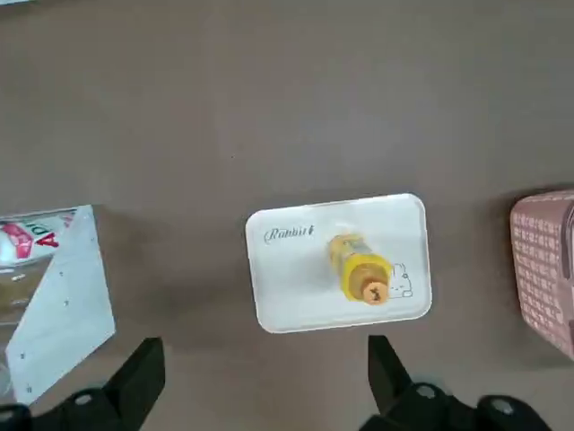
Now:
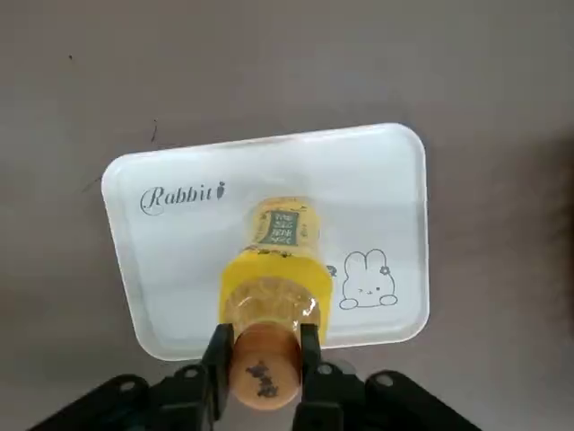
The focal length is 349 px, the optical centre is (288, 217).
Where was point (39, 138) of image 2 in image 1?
[210, 202]
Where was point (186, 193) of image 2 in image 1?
[291, 231]
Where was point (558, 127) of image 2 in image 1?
[494, 195]
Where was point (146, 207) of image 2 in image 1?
[267, 240]
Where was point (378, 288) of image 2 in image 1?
[401, 286]
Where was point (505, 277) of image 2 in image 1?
[474, 278]
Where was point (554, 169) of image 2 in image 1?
[495, 217]
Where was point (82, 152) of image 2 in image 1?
[234, 209]
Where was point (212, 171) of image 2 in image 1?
[306, 219]
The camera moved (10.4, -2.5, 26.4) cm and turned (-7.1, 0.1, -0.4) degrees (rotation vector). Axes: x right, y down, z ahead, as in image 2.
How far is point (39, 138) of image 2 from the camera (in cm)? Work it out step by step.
Same point in image 1: (210, 202)
Lens distortion: small
Without the rotation = (210, 202) rotated by (7.1, -0.1, 0.4) degrees = (209, 158)
Shift in x = 209 - 39 = 170 px
Pixels from centre = 209 - 288 = -79 px
Depth = (focal length × move right - pixels from centre × move ahead) / shift = (349 × 10.4 - (-79) × 26.4) / 170 = (3629.6 - (-2085.6)) / 170 = 5715.2 / 170 = 33.6 cm
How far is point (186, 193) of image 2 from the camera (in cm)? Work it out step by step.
Same point in image 1: (291, 231)
Lens distortion: small
Without the rotation = (291, 231) rotated by (7.1, -0.1, 0.4) degrees = (290, 188)
Shift in x = 290 - 186 = 104 px
Pixels from centre = 290 - 288 = 2 px
Depth = (focal length × move right - pixels from centre × move ahead) / shift = (349 × 10.4 - 2 × 26.4) / 104 = (3629.6 - 52.8) / 104 = 3576.8 / 104 = 34.4 cm
